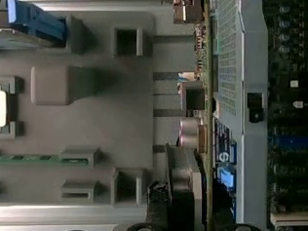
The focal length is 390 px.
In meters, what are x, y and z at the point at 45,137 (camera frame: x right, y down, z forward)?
(-0.117, 0.024, 0.424)

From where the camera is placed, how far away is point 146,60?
0.41 metres

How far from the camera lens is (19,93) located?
41.9 centimetres

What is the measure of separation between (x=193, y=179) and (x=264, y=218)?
142 millimetres

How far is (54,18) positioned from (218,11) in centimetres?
15.1

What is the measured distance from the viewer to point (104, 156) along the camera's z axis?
0.42m

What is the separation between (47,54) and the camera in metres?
0.41

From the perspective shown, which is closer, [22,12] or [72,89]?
[22,12]

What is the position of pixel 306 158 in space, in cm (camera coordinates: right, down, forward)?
(16.2, 4.5, 40.3)

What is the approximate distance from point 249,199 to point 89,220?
0.767 ft

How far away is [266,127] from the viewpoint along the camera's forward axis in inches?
9.88

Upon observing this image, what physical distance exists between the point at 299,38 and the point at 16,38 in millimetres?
276

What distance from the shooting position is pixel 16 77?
41.0 centimetres

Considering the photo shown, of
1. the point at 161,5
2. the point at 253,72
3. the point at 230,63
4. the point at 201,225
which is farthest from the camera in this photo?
the point at 161,5

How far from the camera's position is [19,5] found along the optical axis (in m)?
0.26

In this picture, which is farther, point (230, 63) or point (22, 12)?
point (230, 63)

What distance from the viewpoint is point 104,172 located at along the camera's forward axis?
0.43 m
